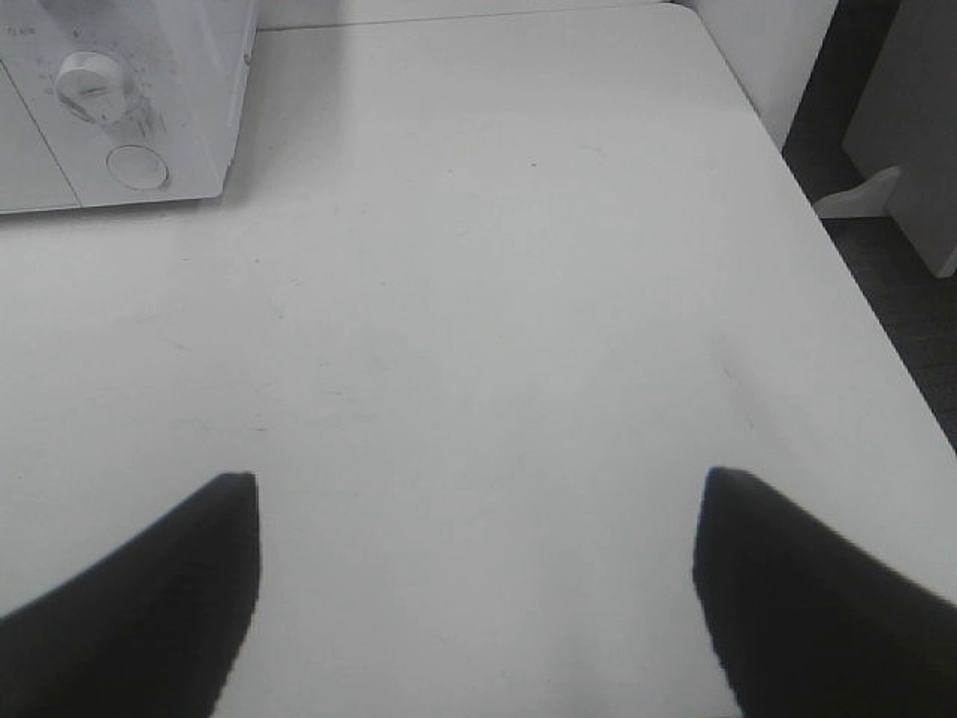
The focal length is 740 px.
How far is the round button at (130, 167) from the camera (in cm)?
44.7
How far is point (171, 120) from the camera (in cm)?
45.6
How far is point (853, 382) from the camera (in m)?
0.42
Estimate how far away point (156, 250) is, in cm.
49.2
